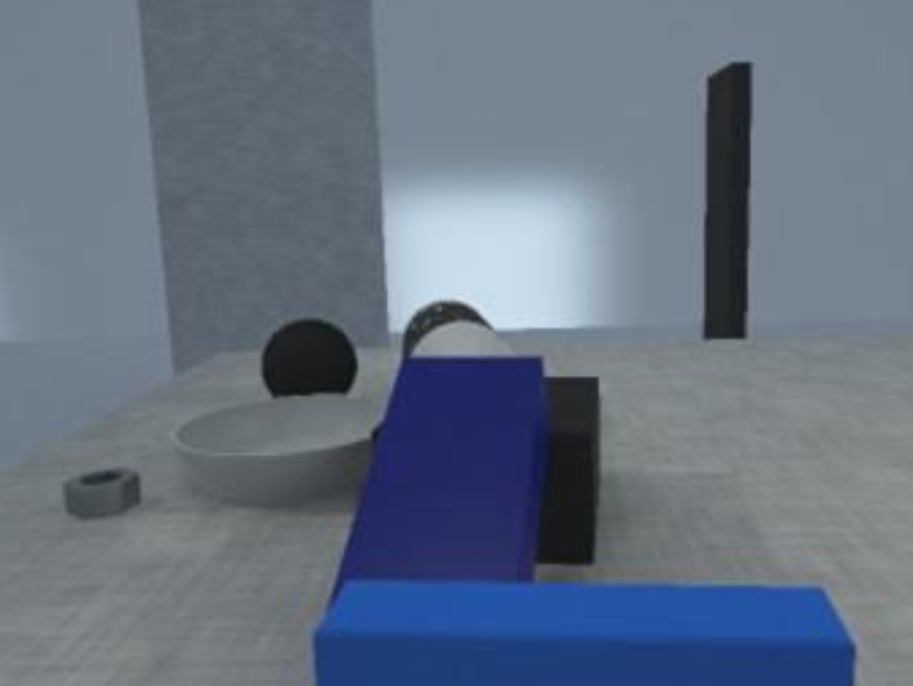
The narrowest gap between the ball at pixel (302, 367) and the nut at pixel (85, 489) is 0.126 m.
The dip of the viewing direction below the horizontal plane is 10 degrees.
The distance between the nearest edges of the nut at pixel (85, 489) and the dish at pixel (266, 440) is 0.017 m.
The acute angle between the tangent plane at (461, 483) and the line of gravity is 60 degrees.
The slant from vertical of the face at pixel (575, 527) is 0 degrees.
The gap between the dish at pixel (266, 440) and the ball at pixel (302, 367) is 0.043 m.
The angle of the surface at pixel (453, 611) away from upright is 90 degrees.
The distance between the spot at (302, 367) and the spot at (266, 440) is 0.065 m.
